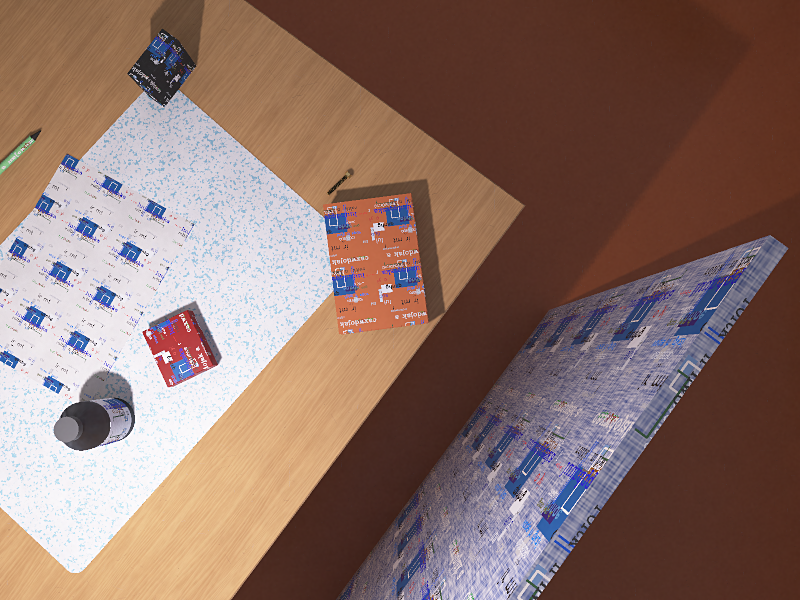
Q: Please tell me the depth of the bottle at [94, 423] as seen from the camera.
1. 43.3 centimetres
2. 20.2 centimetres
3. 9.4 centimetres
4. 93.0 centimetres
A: 4. 93.0 centimetres
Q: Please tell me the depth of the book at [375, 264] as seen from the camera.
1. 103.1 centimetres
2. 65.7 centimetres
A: 1. 103.1 centimetres
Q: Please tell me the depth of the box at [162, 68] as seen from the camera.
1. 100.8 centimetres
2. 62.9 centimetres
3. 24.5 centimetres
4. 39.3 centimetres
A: 1. 100.8 centimetres
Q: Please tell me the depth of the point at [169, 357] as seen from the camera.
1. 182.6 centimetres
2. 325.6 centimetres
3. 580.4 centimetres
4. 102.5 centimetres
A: 4. 102.5 centimetres
